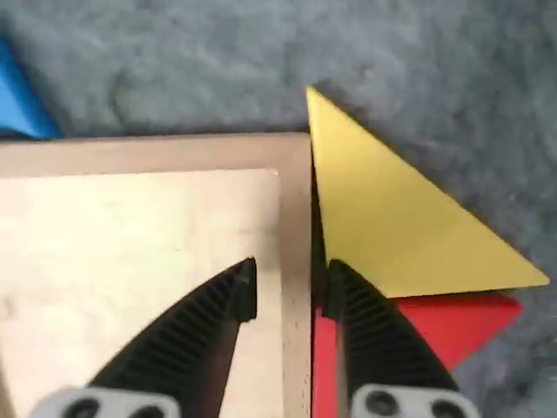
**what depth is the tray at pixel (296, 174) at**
121 mm.

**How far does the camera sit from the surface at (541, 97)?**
116 mm.

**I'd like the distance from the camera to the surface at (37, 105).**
119 mm.

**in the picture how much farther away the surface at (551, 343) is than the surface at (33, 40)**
21 mm.

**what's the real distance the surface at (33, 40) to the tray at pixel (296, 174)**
89 mm.

